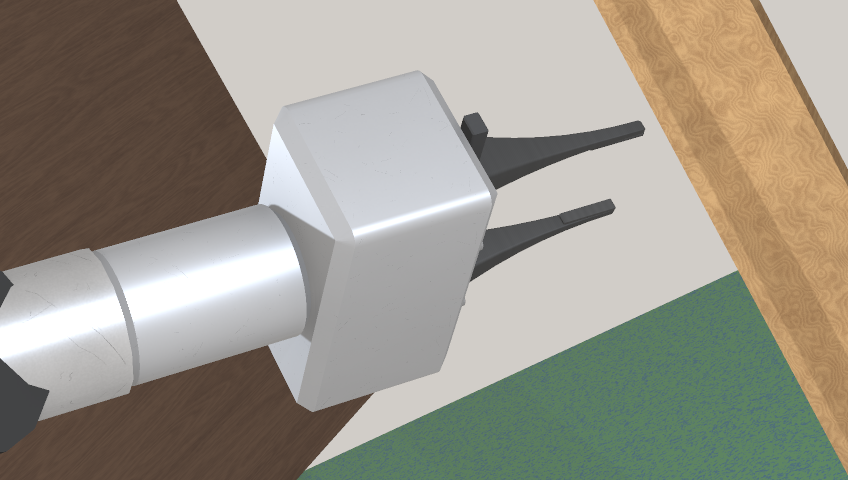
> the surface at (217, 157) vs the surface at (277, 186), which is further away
the surface at (217, 157)
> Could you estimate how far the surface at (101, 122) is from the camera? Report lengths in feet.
17.4 feet
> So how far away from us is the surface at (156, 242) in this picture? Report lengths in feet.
2.8 feet
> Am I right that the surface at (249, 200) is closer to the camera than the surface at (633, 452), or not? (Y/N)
N
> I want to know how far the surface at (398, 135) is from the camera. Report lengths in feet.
2.8 feet
